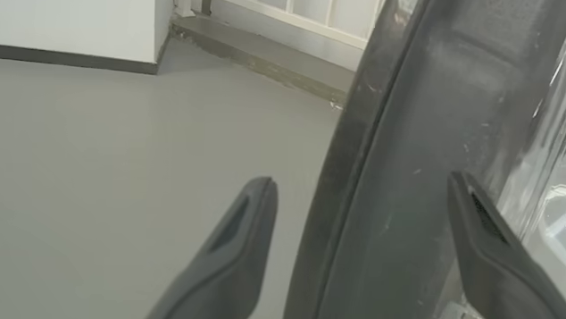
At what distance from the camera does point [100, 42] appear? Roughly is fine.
141 centimetres from the camera.

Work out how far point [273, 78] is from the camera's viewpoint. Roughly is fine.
I'd say 155 centimetres.

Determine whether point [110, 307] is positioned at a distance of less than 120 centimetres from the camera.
Yes.

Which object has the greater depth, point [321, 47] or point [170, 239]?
Point [321, 47], I'd say.

